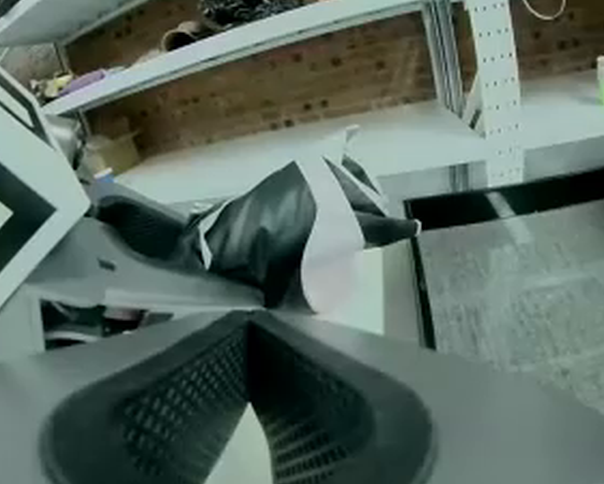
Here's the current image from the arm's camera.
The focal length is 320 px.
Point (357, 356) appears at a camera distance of 86 millimeters.
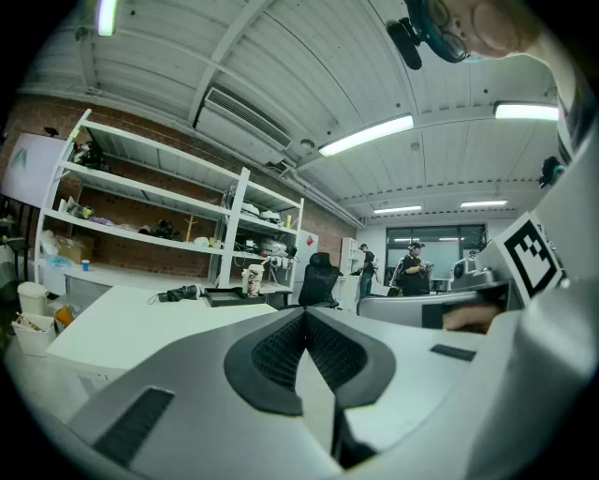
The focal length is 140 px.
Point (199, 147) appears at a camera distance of 1586 millimeters.
